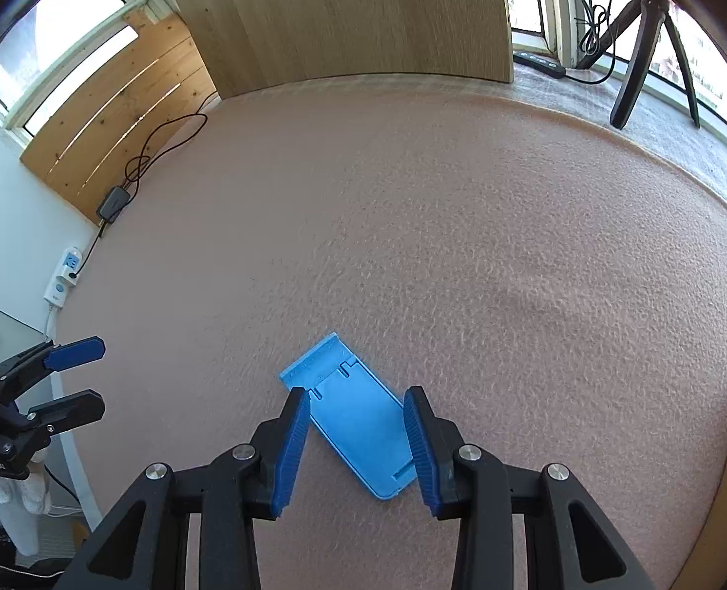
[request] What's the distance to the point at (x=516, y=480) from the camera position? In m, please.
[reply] The depth is 0.064 meters.
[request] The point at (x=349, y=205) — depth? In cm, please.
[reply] It's roughly 19.6 centimeters from the lens.
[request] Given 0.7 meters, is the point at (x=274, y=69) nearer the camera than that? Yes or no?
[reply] Yes
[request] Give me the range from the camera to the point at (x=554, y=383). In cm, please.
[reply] 11.0 centimeters or so.
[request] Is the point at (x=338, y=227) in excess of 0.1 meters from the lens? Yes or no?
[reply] Yes
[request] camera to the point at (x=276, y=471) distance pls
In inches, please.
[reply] Somewhere near 2.7 inches.
